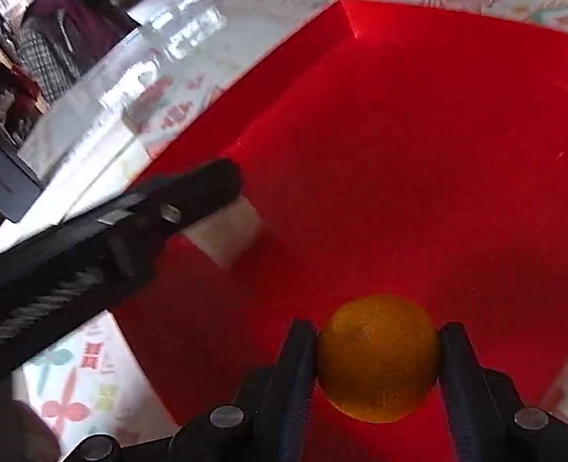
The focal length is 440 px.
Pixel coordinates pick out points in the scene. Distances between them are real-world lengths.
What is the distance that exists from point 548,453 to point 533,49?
7.71 inches

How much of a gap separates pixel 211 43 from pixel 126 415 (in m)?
0.359

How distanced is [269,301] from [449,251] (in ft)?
0.263

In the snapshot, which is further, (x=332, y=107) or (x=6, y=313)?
(x=332, y=107)

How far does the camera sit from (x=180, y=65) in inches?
16.81

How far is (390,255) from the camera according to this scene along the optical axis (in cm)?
17.8

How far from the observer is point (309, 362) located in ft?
0.353

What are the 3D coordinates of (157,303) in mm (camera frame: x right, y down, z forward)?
(-69, 38, 228)

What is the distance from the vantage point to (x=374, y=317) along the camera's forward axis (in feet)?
0.373

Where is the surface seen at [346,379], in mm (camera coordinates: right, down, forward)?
(15, 38, 108)

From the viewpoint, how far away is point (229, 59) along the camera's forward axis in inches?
14.83

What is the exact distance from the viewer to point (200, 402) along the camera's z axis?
0.563 feet

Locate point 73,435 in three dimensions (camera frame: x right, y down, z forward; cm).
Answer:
(-12.4, 11.3, 21.1)

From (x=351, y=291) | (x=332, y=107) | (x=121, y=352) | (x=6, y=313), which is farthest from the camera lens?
(x=332, y=107)

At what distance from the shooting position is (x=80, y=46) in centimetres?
99.9

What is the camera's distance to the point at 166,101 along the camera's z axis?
38.6cm

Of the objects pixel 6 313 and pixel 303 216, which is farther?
pixel 303 216

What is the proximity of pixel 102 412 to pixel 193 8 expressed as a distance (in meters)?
0.524

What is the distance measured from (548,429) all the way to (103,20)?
128.2 centimetres

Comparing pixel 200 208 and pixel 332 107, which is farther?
pixel 332 107

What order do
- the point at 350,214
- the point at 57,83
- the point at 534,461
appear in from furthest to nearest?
the point at 57,83 > the point at 350,214 > the point at 534,461

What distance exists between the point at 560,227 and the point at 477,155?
55 mm

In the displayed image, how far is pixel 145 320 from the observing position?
0.716 ft
